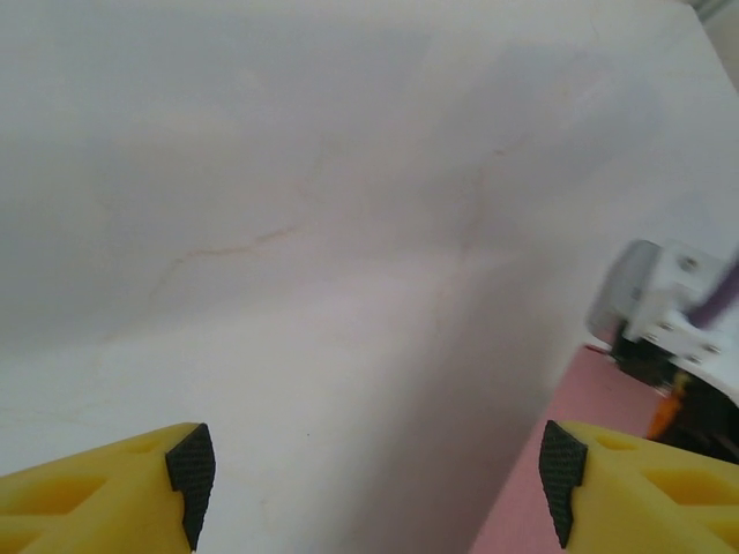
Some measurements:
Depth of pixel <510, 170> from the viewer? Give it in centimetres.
Its depth is about 36.5 cm.
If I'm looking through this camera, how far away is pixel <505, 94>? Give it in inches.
Approximately 15.5 in.
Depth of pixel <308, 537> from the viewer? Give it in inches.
Its depth is about 8.7 in.
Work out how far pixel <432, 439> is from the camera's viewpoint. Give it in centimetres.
Somewhere near 26.2 cm.
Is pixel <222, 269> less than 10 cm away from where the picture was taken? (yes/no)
no
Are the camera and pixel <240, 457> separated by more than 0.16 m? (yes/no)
yes
